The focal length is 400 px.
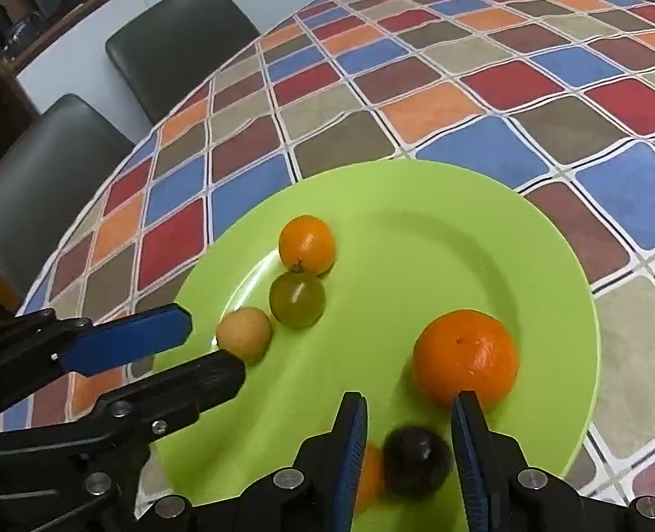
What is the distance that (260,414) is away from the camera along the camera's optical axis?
181 mm

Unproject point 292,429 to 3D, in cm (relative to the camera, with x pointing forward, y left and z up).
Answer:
(17.1, 1.8, -7.3)

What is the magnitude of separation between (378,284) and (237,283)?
0.271 ft

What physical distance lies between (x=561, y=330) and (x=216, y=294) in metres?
0.180

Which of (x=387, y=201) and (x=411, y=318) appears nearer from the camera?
(x=411, y=318)

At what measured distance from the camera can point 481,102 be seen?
270 mm

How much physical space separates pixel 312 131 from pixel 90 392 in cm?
26.5

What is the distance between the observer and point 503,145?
234 mm

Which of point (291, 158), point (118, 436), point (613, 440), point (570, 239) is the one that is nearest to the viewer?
point (118, 436)

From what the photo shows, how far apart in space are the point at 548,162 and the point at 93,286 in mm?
372

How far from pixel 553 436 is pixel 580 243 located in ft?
0.348

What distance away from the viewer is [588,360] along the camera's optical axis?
124mm

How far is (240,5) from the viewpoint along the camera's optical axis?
1036 mm

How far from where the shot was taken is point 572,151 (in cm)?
21.2

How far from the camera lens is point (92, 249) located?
0.364 meters

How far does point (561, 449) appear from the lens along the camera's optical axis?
11.0cm

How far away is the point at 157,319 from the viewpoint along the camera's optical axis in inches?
5.93

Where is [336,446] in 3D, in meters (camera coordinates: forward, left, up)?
(0.090, -0.001, -0.043)

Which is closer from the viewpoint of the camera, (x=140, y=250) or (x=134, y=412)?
(x=134, y=412)

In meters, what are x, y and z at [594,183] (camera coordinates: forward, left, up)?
(0.192, -0.152, 0.052)

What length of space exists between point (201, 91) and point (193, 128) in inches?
4.68

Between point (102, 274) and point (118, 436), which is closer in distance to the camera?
point (118, 436)

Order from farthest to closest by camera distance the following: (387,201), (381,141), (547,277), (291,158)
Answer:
1. (291,158)
2. (381,141)
3. (387,201)
4. (547,277)
